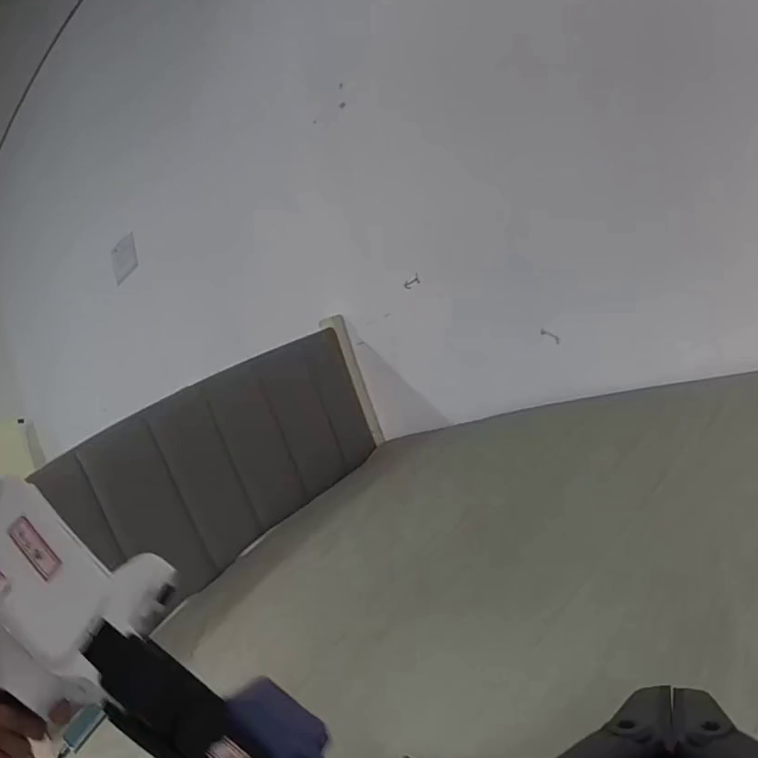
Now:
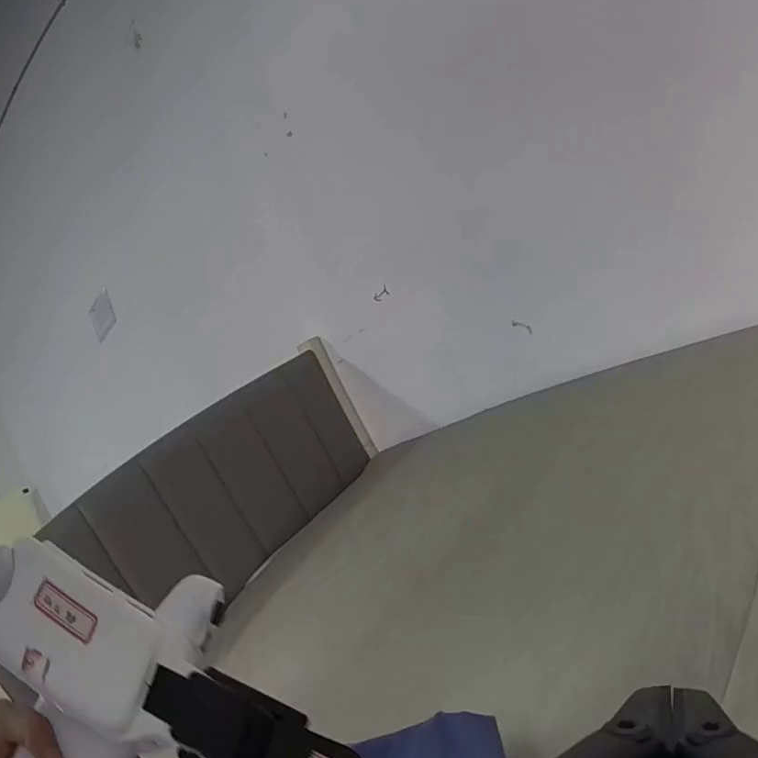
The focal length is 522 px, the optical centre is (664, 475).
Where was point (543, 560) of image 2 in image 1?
[563, 582]
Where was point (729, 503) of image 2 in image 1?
[757, 549]
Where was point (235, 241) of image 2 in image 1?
[271, 205]
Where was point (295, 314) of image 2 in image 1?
[318, 289]
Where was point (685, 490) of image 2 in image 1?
[711, 530]
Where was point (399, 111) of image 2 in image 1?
[457, 100]
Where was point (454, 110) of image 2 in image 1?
[513, 109]
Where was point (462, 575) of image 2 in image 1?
[474, 586]
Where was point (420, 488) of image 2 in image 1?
[430, 486]
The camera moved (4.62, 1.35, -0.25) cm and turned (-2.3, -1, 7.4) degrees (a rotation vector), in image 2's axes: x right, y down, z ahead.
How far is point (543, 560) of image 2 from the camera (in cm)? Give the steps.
Match in image 1: (563, 582)
Lens distortion: small
Without the rotation = (563, 582) rotated by (2.3, 1, -7.4) degrees = (586, 571)
Parallax in x = 586 - 543 = 43 px
Pixels from centre = 586 - 664 = -78 px
Depth = (focal length * move right - pixels from centre * move ahead) / parallax = (522 * 4.62 - (-78) * (-0.25)) / 43 = (2411.64 - 19.5) / 43 = 2392.14 / 43 = 55.6 cm
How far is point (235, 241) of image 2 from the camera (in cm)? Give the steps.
Match in image 1: (271, 205)
Lens distortion: too large to triangulate
Estimated depth ≈ 108.5 cm
